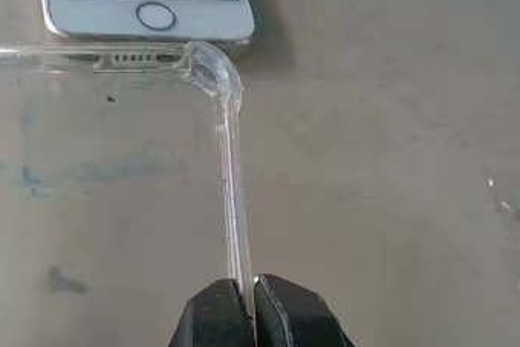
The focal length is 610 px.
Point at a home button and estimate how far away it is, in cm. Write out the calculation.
Position in the image: (155, 16)
Edges: (138, 7), (173, 24)
Apparent size = √((173 − 138)² + (24 − 7)²) = 39 px
Physical size ≈ 1.0 cm
Depth = focal length × physical size / apparent size = 610 × 1.0 / 39 = 15.6 cm
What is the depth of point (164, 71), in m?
0.155
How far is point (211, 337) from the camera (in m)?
0.076
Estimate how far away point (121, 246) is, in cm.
13.2
